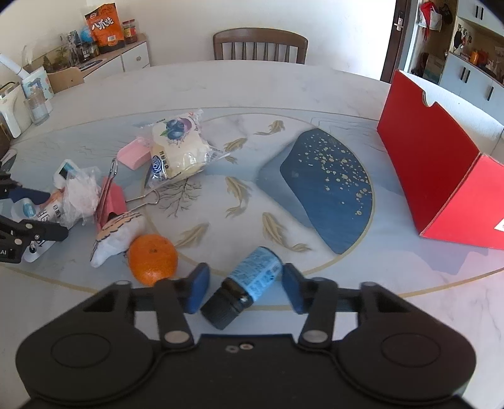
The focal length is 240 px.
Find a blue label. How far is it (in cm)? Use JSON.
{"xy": [246, 286], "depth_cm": 12.4}
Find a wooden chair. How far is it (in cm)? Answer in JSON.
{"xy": [260, 36], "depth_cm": 86.1}
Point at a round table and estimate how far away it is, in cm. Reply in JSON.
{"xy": [283, 82], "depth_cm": 40.9}
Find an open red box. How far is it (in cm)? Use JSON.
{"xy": [441, 170], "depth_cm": 15.5}
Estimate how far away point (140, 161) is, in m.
0.243
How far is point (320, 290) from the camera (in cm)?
8.5
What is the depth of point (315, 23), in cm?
83.1
